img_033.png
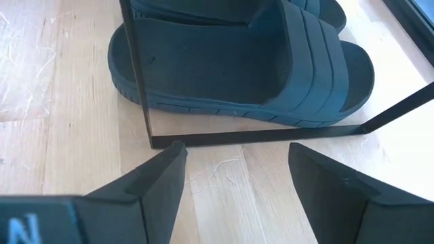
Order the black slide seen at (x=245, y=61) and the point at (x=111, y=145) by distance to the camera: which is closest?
I'd say the point at (x=111, y=145).
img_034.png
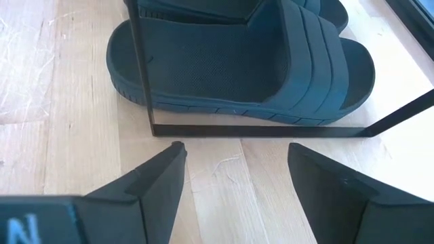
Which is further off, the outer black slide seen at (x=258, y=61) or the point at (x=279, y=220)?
The outer black slide seen at (x=258, y=61) is more distant.
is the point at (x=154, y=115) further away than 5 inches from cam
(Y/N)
Y.
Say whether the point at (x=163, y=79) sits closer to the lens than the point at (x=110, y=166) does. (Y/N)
N.
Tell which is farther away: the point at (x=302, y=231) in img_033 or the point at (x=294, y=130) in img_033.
That's the point at (x=294, y=130) in img_033.
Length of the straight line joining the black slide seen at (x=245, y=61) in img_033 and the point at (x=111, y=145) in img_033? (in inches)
Around 5.4 inches, point to point.
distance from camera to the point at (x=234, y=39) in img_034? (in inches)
Approximately 8.5 inches.
